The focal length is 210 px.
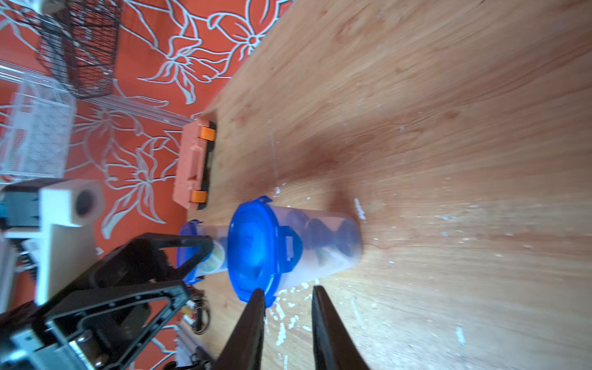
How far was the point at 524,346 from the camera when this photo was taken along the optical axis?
0.511 ft

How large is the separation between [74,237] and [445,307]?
0.337 m

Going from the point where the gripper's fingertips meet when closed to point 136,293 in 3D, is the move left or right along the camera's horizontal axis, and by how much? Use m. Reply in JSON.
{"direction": "left", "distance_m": 0.125}

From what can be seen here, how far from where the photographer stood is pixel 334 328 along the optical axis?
0.227ft

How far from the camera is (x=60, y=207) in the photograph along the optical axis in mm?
165

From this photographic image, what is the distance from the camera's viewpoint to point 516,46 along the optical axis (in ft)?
0.579

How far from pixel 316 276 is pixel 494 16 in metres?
0.282

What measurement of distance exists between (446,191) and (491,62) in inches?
4.50

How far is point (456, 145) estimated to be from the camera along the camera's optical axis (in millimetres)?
200

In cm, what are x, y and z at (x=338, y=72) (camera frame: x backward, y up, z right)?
(-32.1, 15.6, 7.6)

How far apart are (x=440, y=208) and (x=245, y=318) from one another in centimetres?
21.1

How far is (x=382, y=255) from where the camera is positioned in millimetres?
241

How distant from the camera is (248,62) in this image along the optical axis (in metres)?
0.557

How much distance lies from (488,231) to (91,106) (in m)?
1.029

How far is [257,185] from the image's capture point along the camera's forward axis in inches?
18.00

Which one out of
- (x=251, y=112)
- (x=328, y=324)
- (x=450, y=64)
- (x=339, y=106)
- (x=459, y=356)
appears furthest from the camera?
(x=251, y=112)

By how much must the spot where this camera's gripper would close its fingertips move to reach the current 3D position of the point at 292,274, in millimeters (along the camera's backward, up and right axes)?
(-77, -22, 2)

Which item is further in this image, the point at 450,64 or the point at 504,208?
the point at 450,64

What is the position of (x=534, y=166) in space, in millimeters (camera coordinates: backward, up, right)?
(-162, 10, 192)

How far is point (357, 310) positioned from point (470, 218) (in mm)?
158

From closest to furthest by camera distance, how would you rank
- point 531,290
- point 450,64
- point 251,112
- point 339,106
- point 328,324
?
point 328,324 → point 531,290 → point 450,64 → point 339,106 → point 251,112

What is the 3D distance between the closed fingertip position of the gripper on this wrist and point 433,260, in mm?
180

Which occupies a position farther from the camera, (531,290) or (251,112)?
(251,112)

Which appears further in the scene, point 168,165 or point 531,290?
point 168,165

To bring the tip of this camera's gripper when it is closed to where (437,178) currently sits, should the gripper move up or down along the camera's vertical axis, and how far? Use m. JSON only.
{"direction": "up", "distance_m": 0.052}

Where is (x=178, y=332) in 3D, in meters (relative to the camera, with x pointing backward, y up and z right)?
(-0.732, -0.501, -0.392)

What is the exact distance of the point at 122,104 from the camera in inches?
29.53
